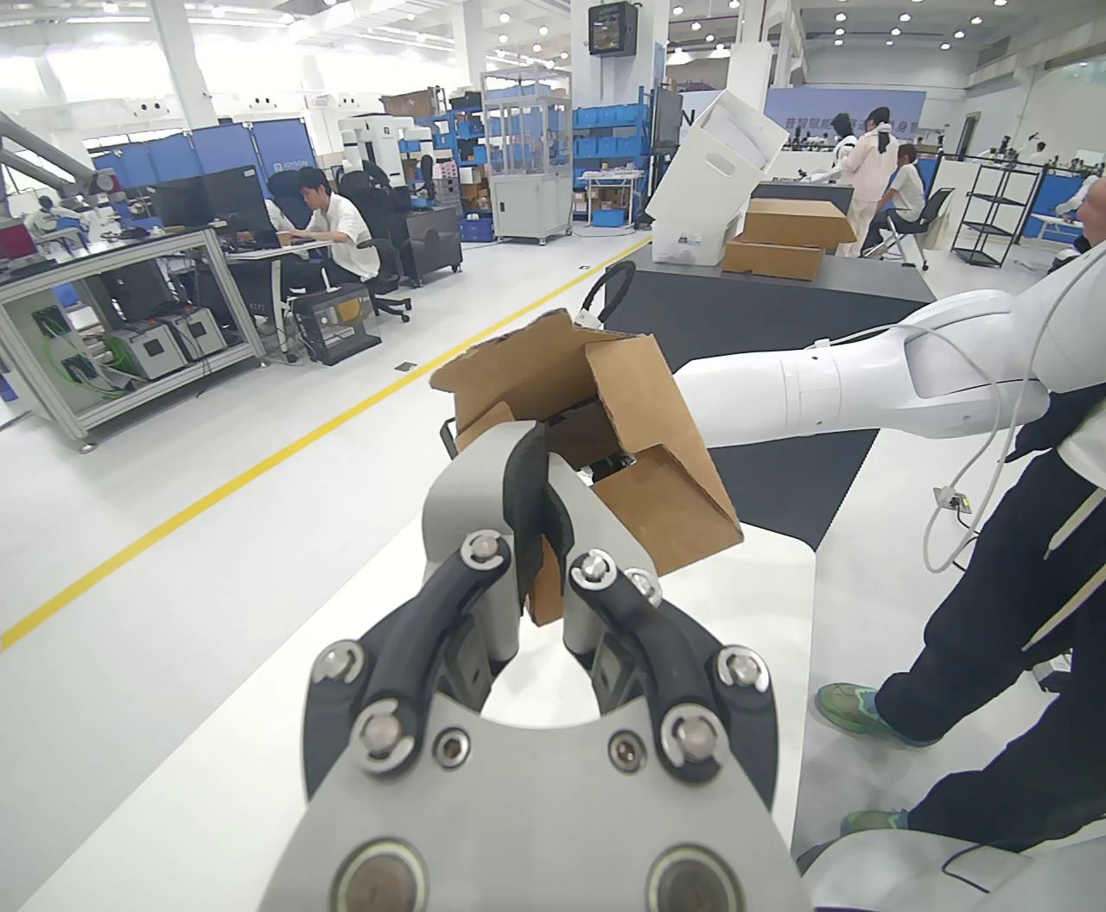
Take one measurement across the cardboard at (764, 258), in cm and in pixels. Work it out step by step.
Actual size: about 21.3 cm
Edges: (723, 254), (819, 264)
Apparent size = sqrt((819 - 723)^2 + (264 - 254)^2) = 97 px
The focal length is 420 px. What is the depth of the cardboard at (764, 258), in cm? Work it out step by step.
Distance = focal length * actual size / apparent size = 420 * 21.3 / 97 = 92.2 cm
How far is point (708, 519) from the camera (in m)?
0.151
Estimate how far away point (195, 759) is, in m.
0.422
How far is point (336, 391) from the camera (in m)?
2.505
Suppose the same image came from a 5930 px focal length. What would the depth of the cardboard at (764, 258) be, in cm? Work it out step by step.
Distance = focal length * actual size / apparent size = 5930 * 21.3 / 97 = 1302.2 cm
